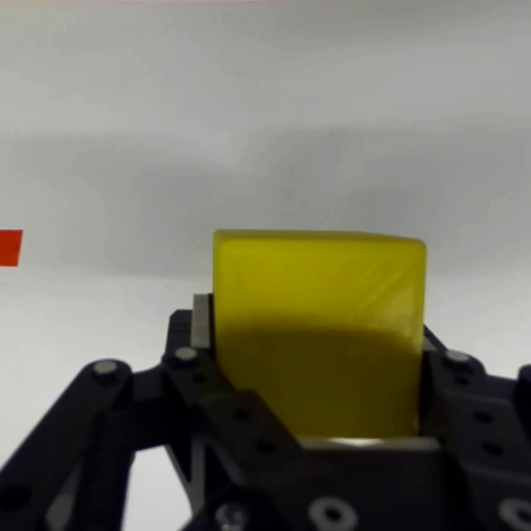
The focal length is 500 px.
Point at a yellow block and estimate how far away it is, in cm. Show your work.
Pixel: (316, 290)
Edge pixels: (215, 332), (422, 336)
Apparent span = sqrt((422 - 215)^2 + (336 - 332)^2) = 207 px
Physical span ≈ 5.2 cm
Depth = focal length * physical span / apparent span = 500 * 5.2 / 207 = 12.6 cm
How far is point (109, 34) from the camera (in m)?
0.244
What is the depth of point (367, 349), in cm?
12.8
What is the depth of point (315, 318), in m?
0.128
